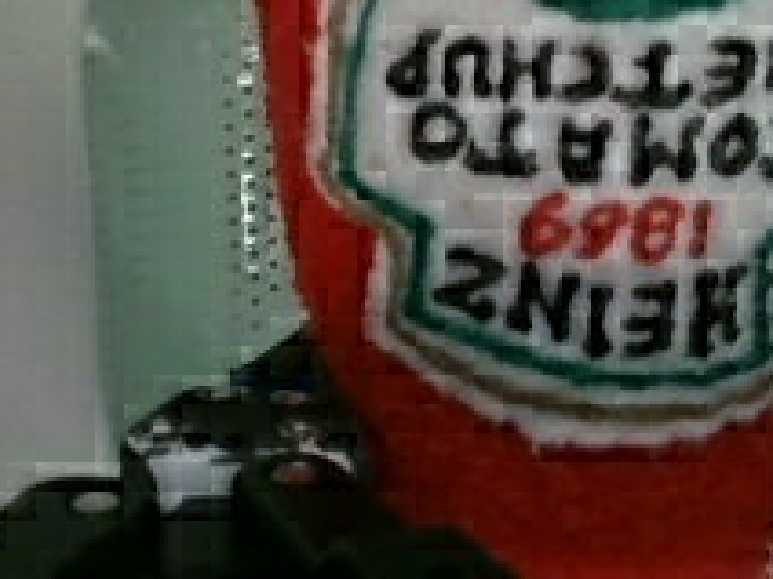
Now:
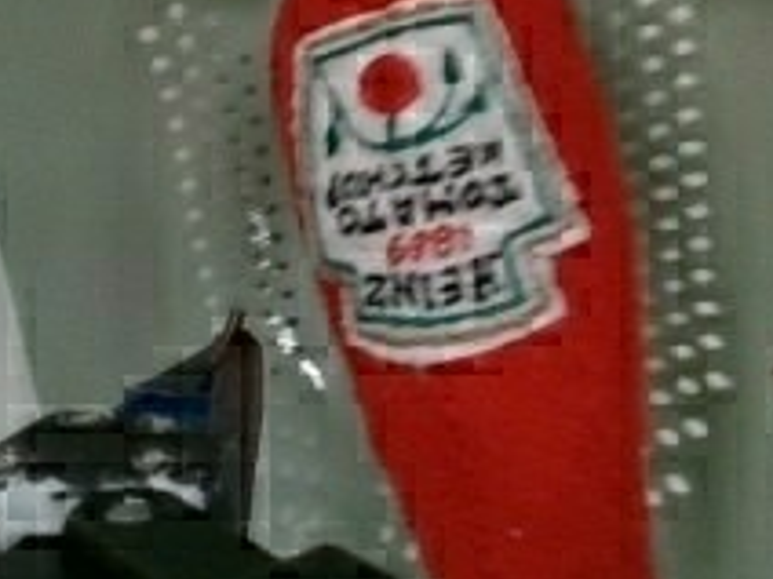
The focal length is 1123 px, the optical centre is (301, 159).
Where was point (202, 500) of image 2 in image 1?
on the gripper
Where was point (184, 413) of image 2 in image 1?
on the gripper
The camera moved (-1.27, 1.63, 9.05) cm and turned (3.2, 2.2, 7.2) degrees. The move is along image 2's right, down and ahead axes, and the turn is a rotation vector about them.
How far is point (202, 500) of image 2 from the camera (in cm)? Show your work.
In image 1: it moves with the camera, so can't triangulate
Estimated depth ≈ 10.8 cm
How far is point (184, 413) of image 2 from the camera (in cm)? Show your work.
In image 1: it moves with the camera, so can't triangulate
Estimated depth ≈ 12.5 cm
